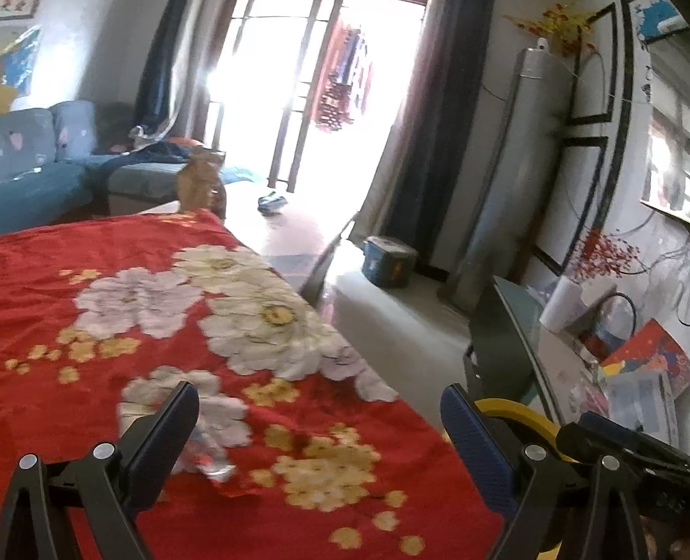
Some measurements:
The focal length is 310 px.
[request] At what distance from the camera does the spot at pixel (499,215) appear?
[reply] ~1.62m
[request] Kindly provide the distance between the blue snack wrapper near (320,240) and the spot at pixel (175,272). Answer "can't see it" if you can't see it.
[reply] can't see it
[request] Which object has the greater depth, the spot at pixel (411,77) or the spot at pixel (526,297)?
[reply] the spot at pixel (411,77)
